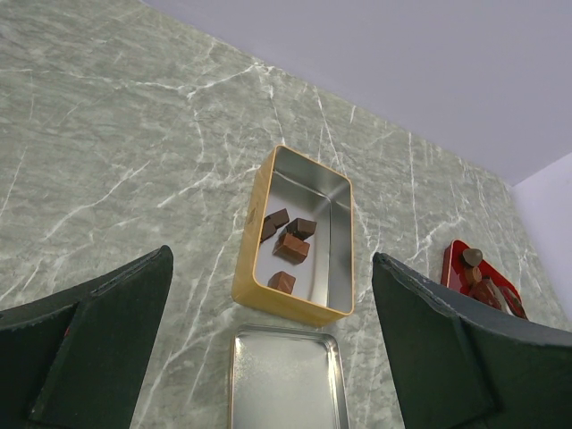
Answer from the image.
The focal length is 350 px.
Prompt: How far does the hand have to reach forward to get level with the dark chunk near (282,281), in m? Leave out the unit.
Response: 0.100

